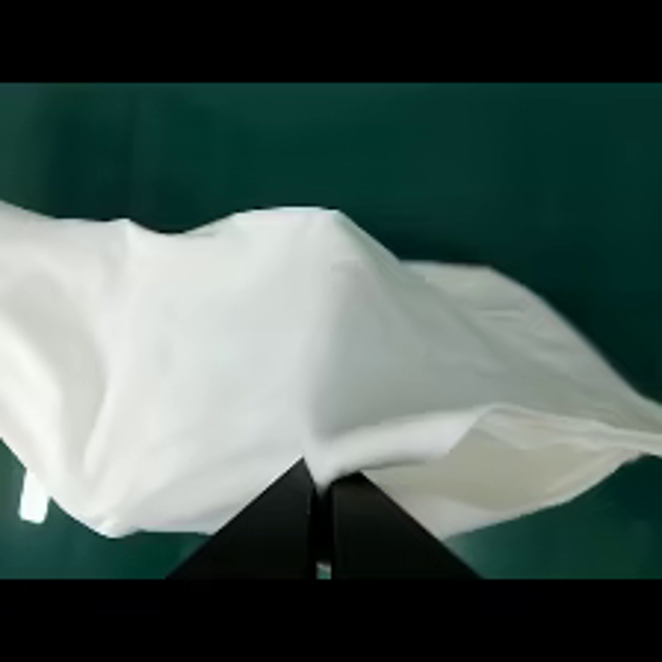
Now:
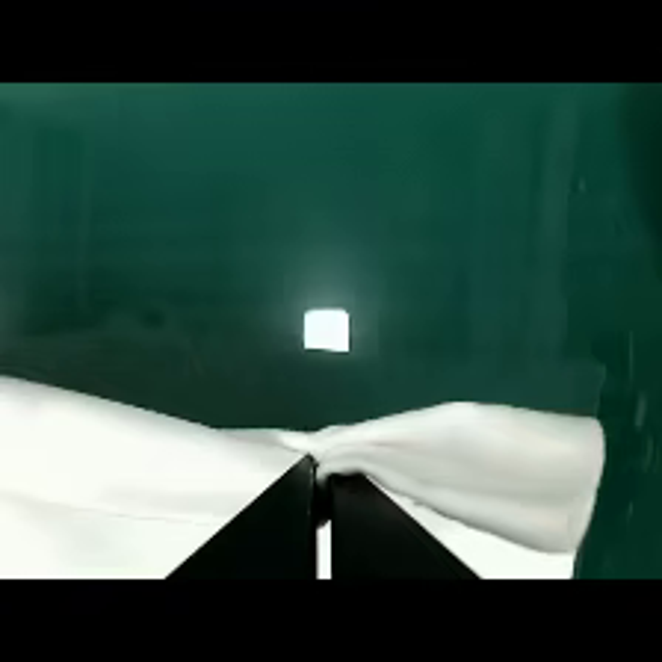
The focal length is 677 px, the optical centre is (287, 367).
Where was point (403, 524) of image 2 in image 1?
on the gripper
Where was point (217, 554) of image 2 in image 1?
on the gripper
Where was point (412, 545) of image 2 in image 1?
on the gripper
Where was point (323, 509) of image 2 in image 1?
on the gripper
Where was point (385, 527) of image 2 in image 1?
on the gripper
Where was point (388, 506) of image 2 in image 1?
on the gripper
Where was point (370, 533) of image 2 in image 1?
on the gripper
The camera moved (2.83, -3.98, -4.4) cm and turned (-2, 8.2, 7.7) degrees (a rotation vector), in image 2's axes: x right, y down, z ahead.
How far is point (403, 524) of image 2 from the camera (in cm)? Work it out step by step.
Same point in image 1: it moves with the camera, so can't triangulate
Depth by eye ~ 12.3 cm
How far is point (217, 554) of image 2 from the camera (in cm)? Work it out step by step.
Same point in image 1: it moves with the camera, so can't triangulate
Depth by eye ~ 11.2 cm
